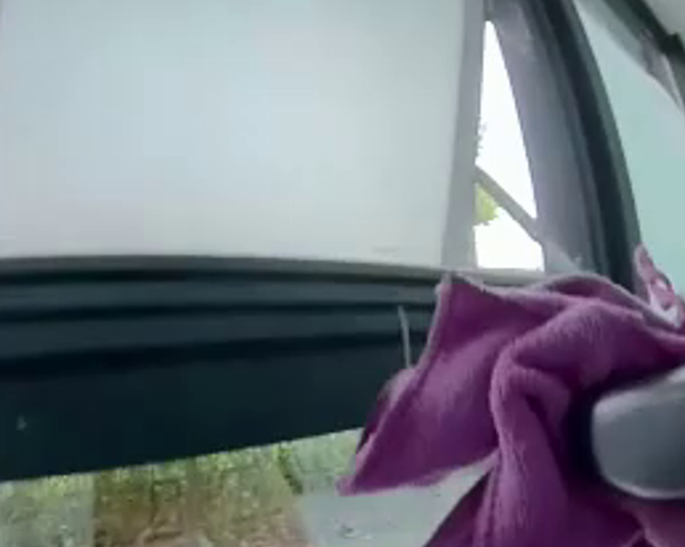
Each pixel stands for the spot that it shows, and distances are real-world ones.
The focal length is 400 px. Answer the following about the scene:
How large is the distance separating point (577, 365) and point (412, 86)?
68.4cm

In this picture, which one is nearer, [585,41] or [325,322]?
[325,322]

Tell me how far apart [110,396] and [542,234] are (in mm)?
635

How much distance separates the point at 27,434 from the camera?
180 millimetres

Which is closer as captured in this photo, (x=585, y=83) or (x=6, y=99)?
(x=6, y=99)

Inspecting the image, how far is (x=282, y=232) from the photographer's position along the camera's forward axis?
551 mm

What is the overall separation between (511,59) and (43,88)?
0.72m

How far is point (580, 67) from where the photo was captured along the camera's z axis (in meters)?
0.61

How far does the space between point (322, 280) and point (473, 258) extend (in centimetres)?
52.9

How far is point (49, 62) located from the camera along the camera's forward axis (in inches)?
15.90

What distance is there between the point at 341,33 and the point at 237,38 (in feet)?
0.57

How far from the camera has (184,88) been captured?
492 mm

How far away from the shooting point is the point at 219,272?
0.26 metres

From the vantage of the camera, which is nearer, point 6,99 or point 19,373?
point 19,373

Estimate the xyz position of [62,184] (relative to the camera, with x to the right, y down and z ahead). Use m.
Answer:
(-0.316, -0.116, 0.409)

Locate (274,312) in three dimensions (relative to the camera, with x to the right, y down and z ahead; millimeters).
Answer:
(-46, 26, 273)

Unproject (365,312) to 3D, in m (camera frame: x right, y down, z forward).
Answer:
(0.018, 0.030, 0.312)

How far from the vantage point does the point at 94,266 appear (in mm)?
219

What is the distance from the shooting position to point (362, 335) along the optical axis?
0.30m

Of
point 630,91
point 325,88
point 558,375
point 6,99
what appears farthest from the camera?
point 630,91

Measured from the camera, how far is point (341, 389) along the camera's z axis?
0.964 ft

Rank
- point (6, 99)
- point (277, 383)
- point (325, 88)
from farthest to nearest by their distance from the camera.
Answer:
point (325, 88), point (6, 99), point (277, 383)

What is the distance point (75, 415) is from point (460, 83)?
0.81 metres
